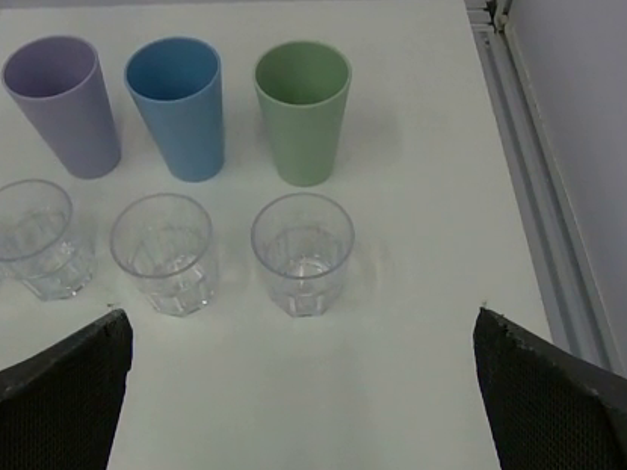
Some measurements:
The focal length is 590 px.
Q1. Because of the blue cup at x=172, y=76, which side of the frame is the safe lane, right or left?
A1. right

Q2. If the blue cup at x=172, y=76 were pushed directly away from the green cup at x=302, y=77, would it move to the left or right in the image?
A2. left

